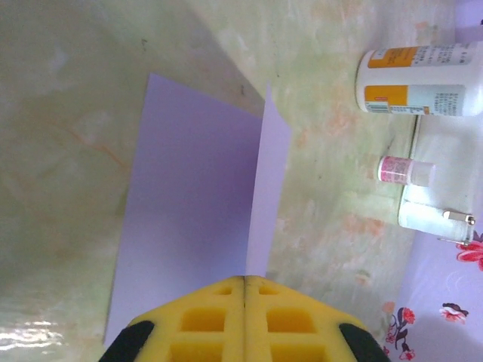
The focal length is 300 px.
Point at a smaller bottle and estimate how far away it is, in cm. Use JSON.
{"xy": [405, 170], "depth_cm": 31.0}
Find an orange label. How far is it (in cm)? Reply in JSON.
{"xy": [386, 95], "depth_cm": 22.7}
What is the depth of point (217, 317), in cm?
7.1
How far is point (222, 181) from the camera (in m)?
0.141
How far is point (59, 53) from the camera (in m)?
0.082
